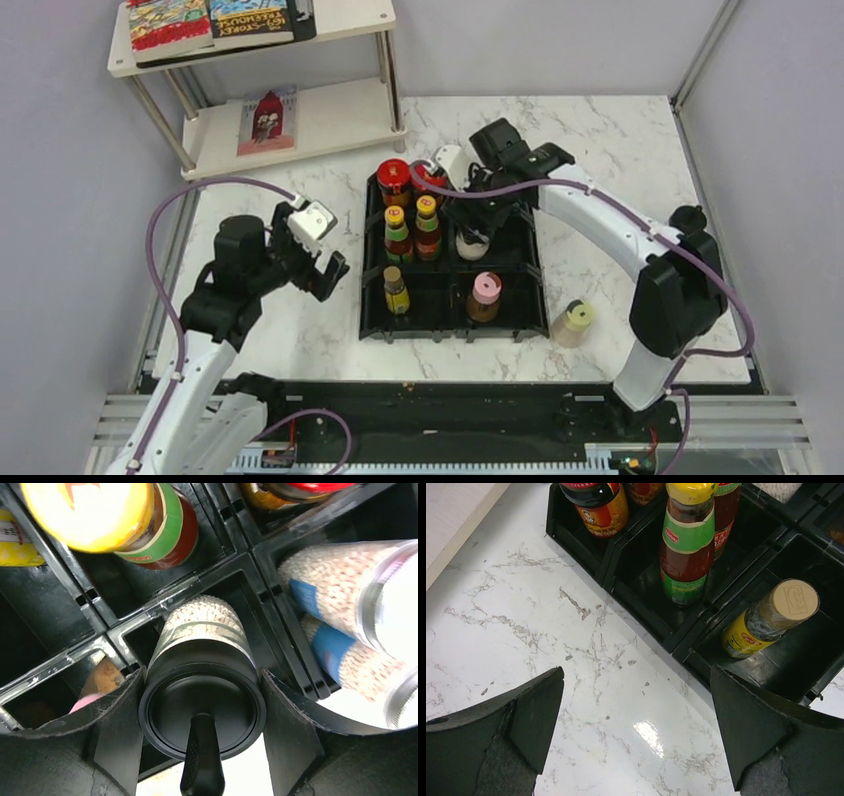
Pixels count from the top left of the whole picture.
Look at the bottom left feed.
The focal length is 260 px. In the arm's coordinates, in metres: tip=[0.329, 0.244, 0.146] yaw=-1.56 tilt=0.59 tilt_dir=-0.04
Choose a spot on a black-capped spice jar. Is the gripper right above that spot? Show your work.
Black-capped spice jar: at (198, 623)
Where the gripper would land: (204, 675)
Offset right in the image: about -0.003 m
Offset up in the image: about 0.029 m
Image right, in the arm's axes = (cos(yaw), sin(yaw)) = (cos(-1.56), sin(-1.56)) = (0.011, -1.000)
Image up, in the arm's axes = (-sin(yaw), cos(yaw)) = (1.000, 0.011)
Move = offset right * image right + offset up * image up = -0.003 * (0.011, -1.000) + 0.029 * (1.000, 0.011) = (0.029, 0.003) m
Goal = tip + move = (0.329, 0.244) + (0.029, 0.003) = (0.358, 0.247) m
Distance to move = sqrt(0.029^2 + 0.003^2) = 0.029 m
Lined up (within 0.02 m)? 0.029 >= 0.02, so no
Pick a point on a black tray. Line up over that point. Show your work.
Black tray: at (78, 600)
Where the gripper would land: (204, 675)
Offset right in the image: about -0.091 m
Offset up in the image: about 0.038 m
Image right, in the arm's axes = (cos(yaw), sin(yaw)) = (cos(-1.56), sin(-1.56)) = (0.011, -1.000)
Image up, in the arm's axes = (-sin(yaw), cos(yaw)) = (1.000, 0.011)
Move = offset right * image right + offset up * image up = -0.091 * (0.011, -1.000) + 0.038 * (1.000, 0.011) = (0.037, 0.091) m
Goal = tip + move = (0.329, 0.244) + (0.037, 0.091) = (0.366, 0.335) m
Distance to move = sqrt(0.037^2 + 0.091^2) = 0.098 m
Lined up to begin with (within 0.02 m)? 0.098 >= 0.02, so no
